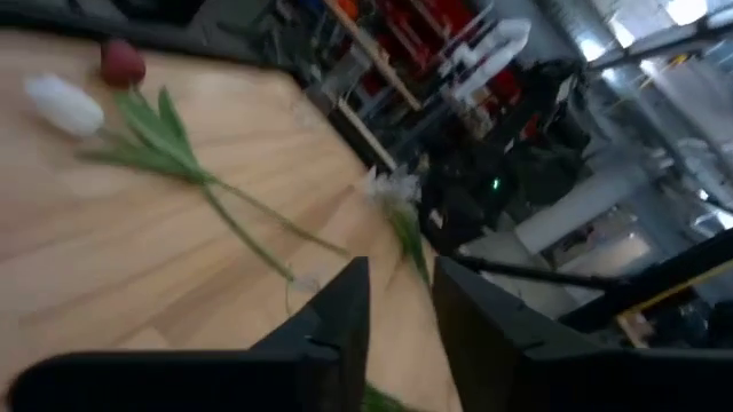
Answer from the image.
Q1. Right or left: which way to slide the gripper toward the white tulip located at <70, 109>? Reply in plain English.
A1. Easy: left.

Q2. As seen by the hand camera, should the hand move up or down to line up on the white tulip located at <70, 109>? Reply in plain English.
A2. In the picture, up.

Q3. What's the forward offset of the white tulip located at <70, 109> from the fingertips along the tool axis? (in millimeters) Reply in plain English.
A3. The white tulip located at <70, 109> is 164mm ahead.

